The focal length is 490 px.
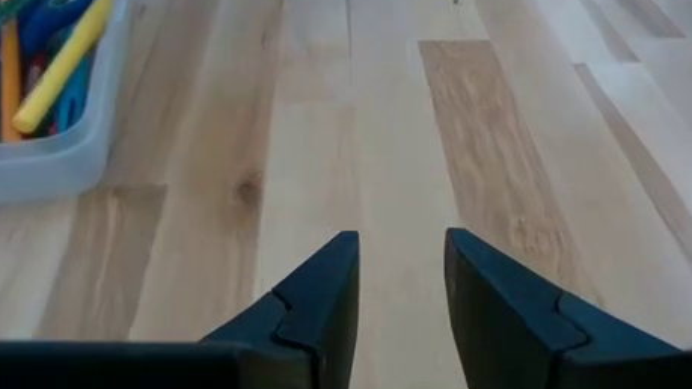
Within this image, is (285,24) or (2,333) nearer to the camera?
(2,333)

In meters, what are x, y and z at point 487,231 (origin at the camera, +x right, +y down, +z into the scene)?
(0.061, 0.016, 0.209)

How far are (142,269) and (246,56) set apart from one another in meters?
0.147

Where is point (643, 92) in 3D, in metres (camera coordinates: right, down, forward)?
(0.170, -0.058, 0.270)

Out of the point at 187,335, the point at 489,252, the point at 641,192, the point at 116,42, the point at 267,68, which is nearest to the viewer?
the point at 489,252

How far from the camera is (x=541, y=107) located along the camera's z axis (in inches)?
10.28

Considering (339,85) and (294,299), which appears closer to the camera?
(294,299)

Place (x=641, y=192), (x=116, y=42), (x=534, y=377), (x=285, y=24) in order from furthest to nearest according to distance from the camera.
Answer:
(x=285, y=24) → (x=116, y=42) → (x=641, y=192) → (x=534, y=377)

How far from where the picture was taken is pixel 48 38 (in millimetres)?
273

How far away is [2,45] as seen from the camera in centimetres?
25.2

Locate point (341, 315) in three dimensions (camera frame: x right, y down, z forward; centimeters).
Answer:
(-0.1, 1.8, 7.6)

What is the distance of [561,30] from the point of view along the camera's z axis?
1.017ft

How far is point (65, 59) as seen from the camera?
24.3 cm

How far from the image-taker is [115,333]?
0.593ft

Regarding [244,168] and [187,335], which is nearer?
[187,335]

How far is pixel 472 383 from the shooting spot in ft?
0.291

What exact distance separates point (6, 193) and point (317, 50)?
0.575ft

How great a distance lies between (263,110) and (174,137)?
4.7cm

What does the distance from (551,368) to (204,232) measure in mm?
172

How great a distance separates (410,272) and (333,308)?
0.131 metres

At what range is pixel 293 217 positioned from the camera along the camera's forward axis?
0.214m

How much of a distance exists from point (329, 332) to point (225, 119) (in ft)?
0.673

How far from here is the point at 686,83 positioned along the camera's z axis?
0.902 feet
